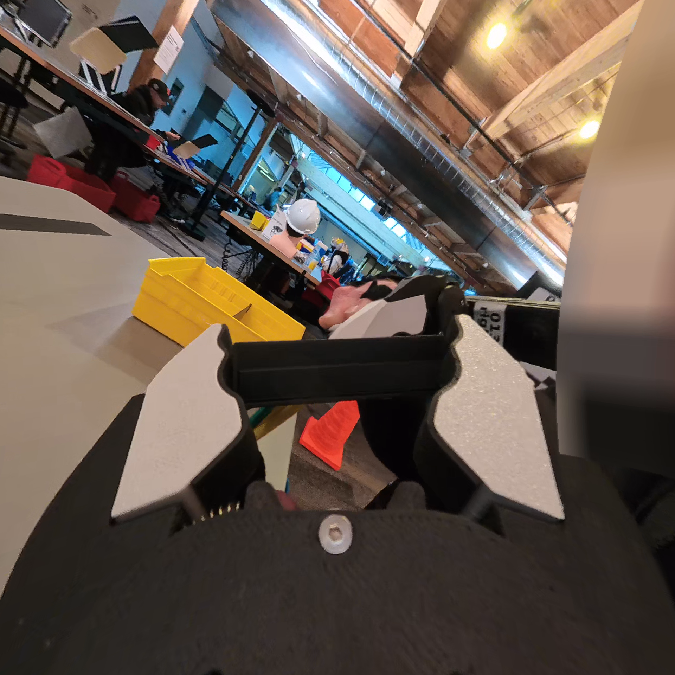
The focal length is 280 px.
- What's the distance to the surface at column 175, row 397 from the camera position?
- 8.1 centimeters.
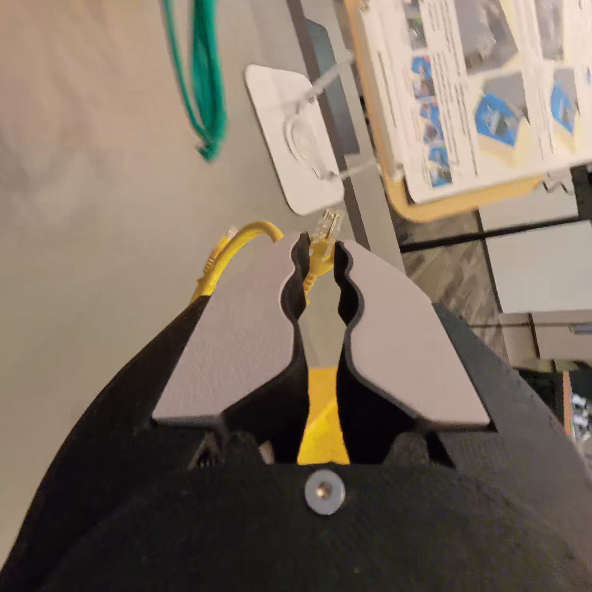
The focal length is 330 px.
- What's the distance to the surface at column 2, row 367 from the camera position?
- 26.2 centimeters.
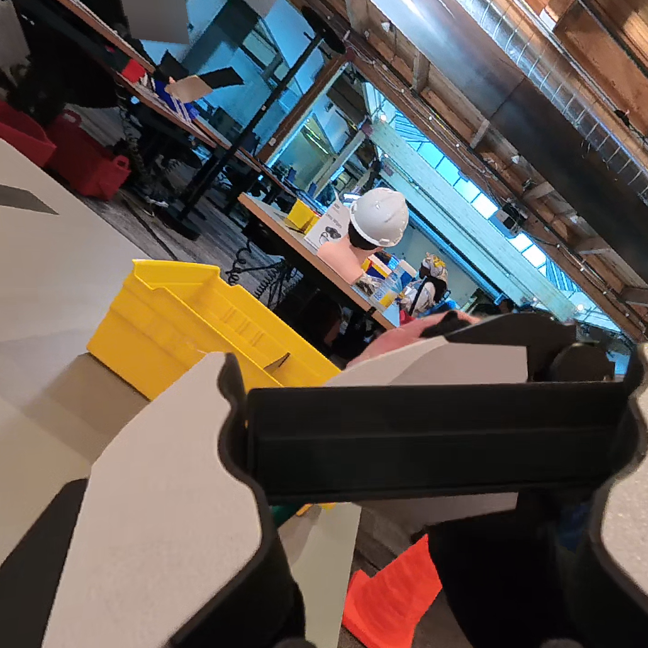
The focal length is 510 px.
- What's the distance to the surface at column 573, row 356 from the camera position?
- 19.6 centimeters.
